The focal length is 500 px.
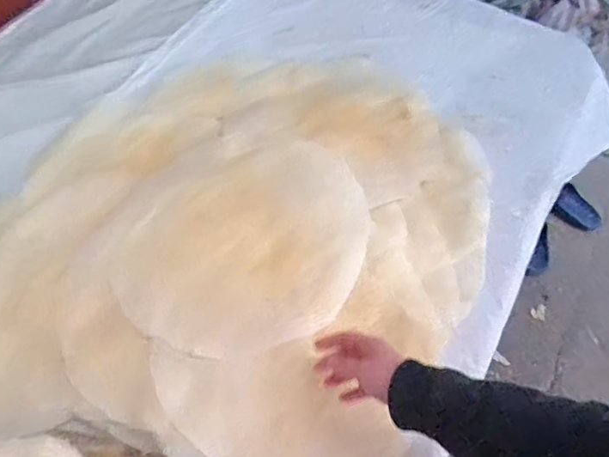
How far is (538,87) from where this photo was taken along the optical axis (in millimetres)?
899

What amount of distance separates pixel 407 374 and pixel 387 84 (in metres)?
0.56

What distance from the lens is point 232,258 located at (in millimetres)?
681

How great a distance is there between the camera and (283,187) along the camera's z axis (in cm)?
74.9

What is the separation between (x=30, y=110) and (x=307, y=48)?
0.49 metres

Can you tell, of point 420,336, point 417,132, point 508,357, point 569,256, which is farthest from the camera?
point 569,256

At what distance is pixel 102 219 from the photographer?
732 mm

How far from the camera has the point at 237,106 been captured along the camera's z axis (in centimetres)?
85.3

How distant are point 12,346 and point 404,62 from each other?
30.28 inches

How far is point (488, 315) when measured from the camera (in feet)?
2.24

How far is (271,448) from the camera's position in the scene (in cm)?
58.6

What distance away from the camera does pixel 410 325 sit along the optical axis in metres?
0.65

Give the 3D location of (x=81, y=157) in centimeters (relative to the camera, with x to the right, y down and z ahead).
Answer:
(-35.1, -11.1, 79.9)

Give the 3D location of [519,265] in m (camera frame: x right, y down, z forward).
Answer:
(0.311, 0.053, 0.726)

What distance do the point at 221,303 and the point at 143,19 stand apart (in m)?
0.61

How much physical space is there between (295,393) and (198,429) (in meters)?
0.12

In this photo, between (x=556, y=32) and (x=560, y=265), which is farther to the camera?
(x=560, y=265)

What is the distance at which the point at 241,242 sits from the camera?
27.36 inches

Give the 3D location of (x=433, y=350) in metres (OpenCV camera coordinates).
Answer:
(0.163, 0.154, 0.637)

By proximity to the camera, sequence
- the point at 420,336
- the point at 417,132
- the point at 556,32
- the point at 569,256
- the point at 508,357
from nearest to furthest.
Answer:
1. the point at 420,336
2. the point at 417,132
3. the point at 556,32
4. the point at 508,357
5. the point at 569,256

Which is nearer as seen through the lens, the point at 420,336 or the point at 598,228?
the point at 420,336

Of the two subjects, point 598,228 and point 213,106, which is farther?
point 598,228

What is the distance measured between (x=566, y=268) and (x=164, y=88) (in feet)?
4.11
